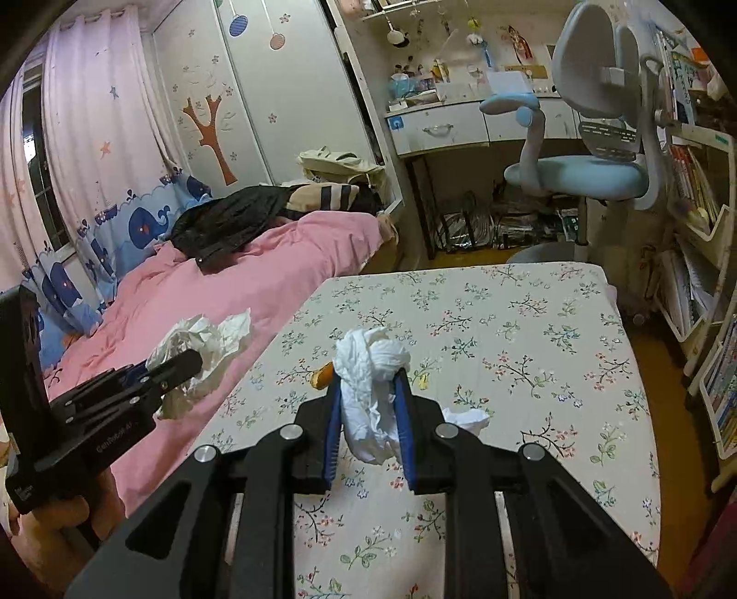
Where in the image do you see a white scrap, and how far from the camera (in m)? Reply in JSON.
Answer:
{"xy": [469, 419], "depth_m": 0.123}

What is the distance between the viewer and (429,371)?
303 mm

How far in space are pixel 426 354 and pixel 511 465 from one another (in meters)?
0.265

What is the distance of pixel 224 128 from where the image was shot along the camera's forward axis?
1179mm

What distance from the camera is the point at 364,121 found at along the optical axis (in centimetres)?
102.8

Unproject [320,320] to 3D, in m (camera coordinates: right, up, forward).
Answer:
(-0.076, -0.017, 0.452)

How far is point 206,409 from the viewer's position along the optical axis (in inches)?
12.93

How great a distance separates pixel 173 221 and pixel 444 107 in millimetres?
1466

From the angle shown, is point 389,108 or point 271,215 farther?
point 389,108

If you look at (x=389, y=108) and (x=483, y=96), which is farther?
(x=389, y=108)

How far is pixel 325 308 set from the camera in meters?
0.475

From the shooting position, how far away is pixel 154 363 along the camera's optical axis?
6.22 inches

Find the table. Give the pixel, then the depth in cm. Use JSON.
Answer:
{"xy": [529, 331], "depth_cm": 29.8}

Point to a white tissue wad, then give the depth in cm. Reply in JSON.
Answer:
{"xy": [370, 368], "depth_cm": 10.8}

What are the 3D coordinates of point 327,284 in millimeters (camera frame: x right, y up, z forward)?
(-77, 47, 542)

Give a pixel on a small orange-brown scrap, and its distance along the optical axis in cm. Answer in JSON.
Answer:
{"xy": [322, 374], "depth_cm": 32.4}

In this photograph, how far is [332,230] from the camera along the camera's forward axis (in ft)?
2.344

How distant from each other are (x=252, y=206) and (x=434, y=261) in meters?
0.961

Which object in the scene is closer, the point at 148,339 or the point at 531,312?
the point at 531,312

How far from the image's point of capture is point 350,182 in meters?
1.017

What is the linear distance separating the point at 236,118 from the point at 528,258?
1.533 m
